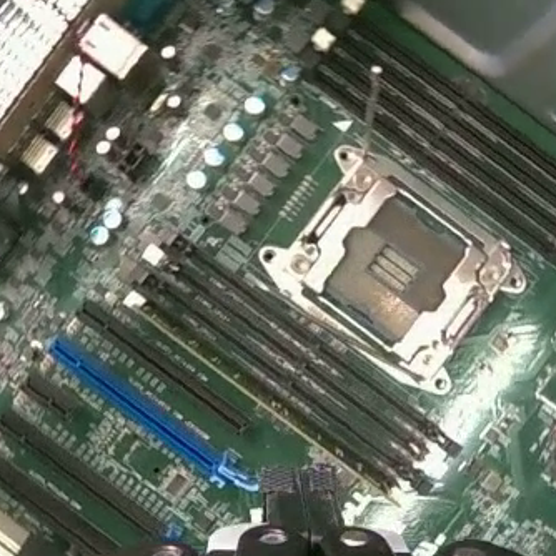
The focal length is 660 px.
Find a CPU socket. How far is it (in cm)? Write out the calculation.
Position in the image: (388, 265)
Opposite edges: (316, 211), (471, 326)
Apparent span = √((471 - 316)² + (326 - 211)²) = 193 px
Physical span ≈ 8.5 cm
Depth = focal length × physical span / apparent span = 660 × 8.5 / 193 = 29.1 cm
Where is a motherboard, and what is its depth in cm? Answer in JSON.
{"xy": [312, 252], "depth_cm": 29.1}
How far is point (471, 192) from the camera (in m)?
0.288
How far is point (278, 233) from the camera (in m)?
0.294
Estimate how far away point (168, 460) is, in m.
0.295
